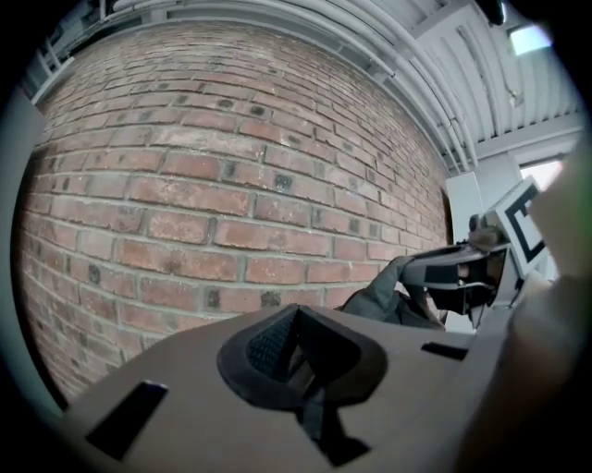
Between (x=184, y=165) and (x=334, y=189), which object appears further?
(x=334, y=189)

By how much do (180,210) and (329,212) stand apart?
299 millimetres

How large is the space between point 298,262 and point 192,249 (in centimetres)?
19.3

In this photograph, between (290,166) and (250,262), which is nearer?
(250,262)

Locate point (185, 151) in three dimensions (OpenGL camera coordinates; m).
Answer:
(-0.209, 0.164, -0.201)

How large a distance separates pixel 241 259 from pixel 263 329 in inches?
7.23

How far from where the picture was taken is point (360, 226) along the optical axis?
0.353 meters

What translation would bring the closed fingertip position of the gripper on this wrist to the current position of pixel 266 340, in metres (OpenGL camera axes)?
(-0.024, -0.005, 0.042)

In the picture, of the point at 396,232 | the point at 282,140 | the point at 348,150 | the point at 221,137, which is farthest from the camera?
the point at 396,232

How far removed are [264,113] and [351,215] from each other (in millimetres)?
336

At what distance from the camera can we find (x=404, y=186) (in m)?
0.494

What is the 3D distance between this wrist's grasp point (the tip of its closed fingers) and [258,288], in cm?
15.7

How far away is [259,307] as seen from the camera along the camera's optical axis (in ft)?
0.784

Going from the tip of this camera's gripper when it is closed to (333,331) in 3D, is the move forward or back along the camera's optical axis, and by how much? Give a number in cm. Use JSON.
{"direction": "back", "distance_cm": 4.3}

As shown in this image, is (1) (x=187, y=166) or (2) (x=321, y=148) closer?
(1) (x=187, y=166)

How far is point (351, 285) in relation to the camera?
0.329 m

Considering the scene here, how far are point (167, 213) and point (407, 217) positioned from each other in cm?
73.1

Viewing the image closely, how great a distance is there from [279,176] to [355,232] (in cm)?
23.0

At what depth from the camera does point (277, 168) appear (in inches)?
10.71

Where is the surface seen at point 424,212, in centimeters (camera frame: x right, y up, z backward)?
(66.8, 12.4, -57.0)

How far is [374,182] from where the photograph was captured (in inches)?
15.64

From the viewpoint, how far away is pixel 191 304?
19.3 centimetres

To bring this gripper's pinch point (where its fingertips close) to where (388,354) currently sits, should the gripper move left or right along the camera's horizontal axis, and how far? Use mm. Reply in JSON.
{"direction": "right", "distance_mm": 32}

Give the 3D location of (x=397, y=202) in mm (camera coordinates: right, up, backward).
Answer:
(381, 128, -448)

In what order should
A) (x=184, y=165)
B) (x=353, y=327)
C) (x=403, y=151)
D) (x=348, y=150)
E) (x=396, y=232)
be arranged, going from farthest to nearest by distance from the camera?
(x=403, y=151) > (x=396, y=232) > (x=348, y=150) > (x=184, y=165) > (x=353, y=327)

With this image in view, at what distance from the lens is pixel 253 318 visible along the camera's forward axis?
0.081m

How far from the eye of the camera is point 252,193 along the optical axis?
24.9 centimetres
